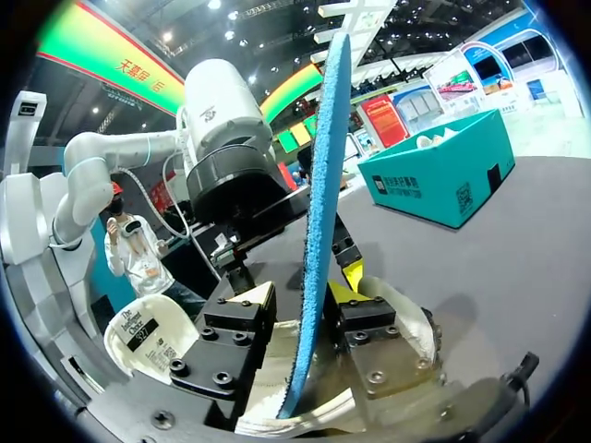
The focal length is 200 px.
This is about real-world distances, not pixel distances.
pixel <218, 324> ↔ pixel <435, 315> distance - 20.6 cm
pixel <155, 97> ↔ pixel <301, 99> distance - 551.8 cm
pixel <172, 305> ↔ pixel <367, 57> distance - 956.7 cm
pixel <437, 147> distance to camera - 22.1 cm
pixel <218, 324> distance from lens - 7.3 cm
